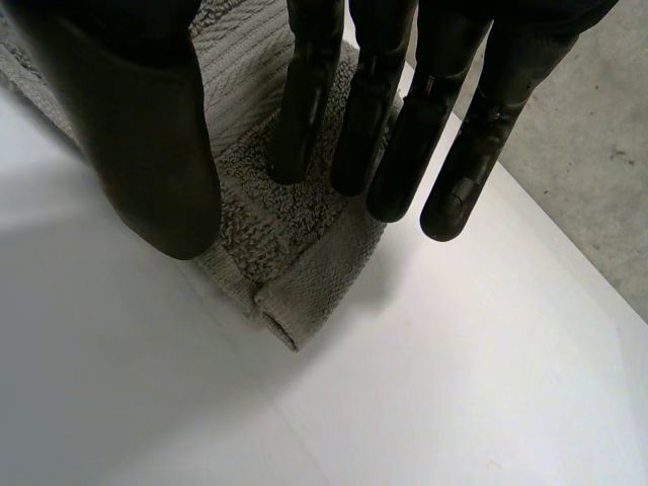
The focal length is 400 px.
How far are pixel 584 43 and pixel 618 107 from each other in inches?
3.46

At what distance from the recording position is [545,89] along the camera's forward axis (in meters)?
0.508

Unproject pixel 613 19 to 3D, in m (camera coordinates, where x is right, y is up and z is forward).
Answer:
(0.339, 0.255, 0.458)

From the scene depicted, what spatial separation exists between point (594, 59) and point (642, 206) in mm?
188

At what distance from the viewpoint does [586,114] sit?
493 mm

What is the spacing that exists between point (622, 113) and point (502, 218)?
0.217m

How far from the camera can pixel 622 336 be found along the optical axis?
0.426 m

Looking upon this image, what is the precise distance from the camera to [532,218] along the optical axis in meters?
0.484

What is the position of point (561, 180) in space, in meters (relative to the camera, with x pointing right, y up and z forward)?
(0.319, 0.078, 0.524)

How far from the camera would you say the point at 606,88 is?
476mm

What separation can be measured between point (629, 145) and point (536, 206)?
12.2 centimetres

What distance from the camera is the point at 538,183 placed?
53.9 cm

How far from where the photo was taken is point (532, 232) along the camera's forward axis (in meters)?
0.454

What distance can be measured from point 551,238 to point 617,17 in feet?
0.862

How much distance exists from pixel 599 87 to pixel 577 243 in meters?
0.197

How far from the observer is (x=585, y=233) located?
1.719 ft

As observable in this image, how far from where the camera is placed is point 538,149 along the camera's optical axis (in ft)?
1.737

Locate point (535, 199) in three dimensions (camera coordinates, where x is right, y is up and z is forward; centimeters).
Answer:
(29.4, 5.4, 54.4)
